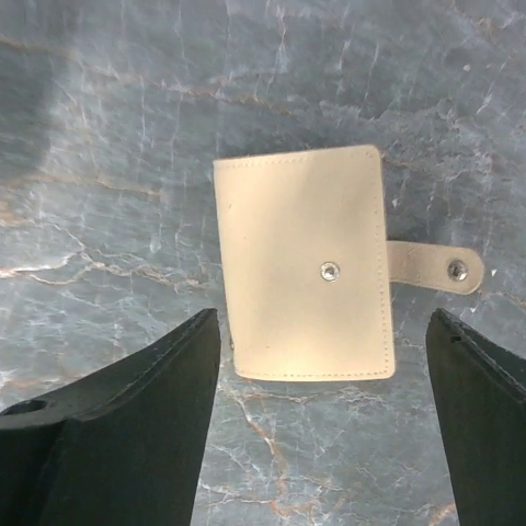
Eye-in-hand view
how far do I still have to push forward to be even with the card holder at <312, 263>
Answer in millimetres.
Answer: 52
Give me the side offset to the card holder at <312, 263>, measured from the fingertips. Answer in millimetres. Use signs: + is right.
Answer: -5
